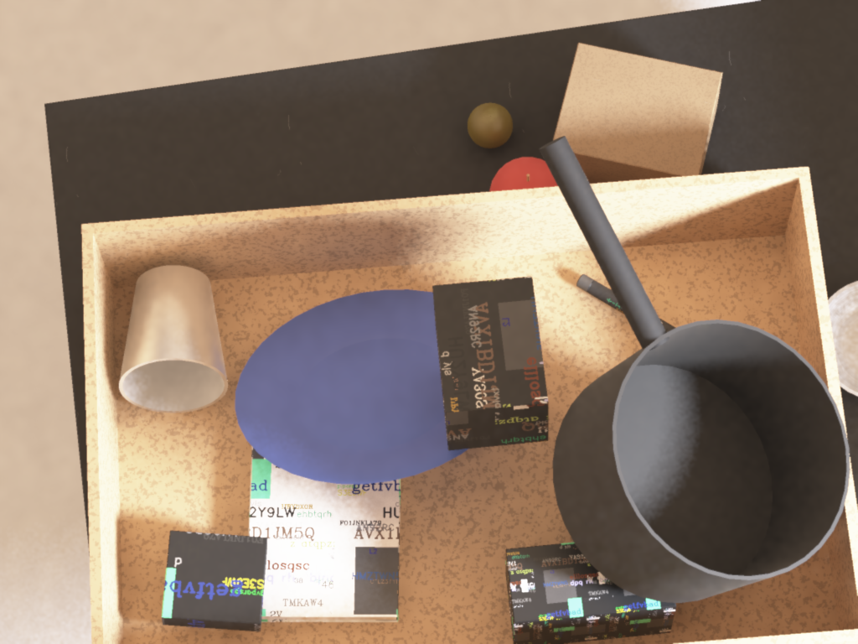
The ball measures 0.04 m across.
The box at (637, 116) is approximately 0.13 m in width.
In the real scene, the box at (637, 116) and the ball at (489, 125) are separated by 0.13 m, point to point.
